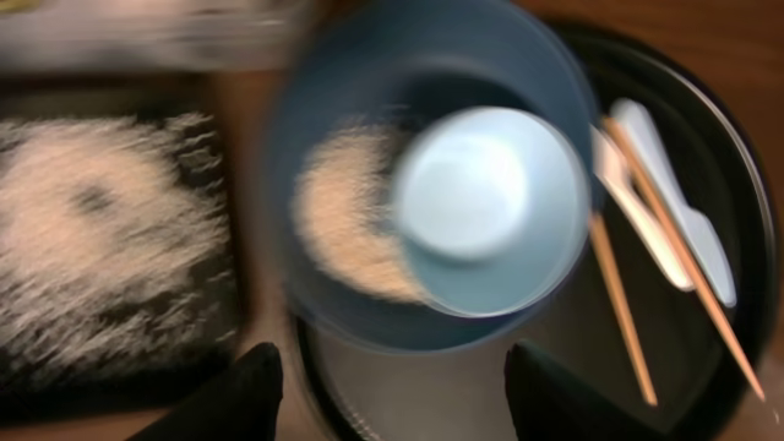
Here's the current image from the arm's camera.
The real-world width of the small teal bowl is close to twelve centimetres.
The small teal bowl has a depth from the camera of twenty-six centimetres.
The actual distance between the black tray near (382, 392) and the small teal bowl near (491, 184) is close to seventeen centimetres.
